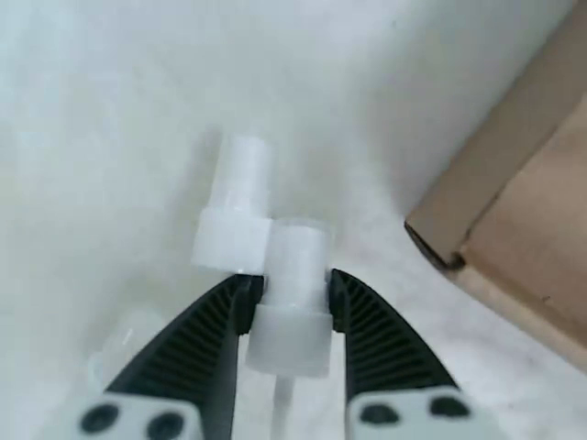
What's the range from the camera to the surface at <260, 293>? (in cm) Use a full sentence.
From the lens, the surface at <260, 293> is about 12.7 centimetres away.
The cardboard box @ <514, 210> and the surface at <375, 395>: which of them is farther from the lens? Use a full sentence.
Of the cardboard box @ <514, 210> and the surface at <375, 395>, the one sitting further away is the cardboard box @ <514, 210>.
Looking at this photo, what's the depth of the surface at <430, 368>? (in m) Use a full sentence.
The camera is separated from the surface at <430, 368> by 0.090 metres.
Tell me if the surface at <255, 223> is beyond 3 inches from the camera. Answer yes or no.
Yes.
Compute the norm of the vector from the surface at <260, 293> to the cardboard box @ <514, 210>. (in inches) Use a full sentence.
The cardboard box @ <514, 210> lies at a distance from the surface at <260, 293> of about 3.7 inches.
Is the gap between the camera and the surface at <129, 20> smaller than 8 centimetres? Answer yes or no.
No.
